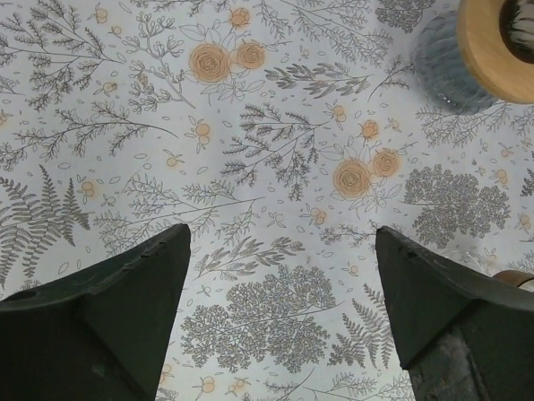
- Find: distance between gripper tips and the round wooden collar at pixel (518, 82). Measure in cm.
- 24.8 centimetres.
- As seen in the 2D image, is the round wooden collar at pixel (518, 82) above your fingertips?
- Yes.
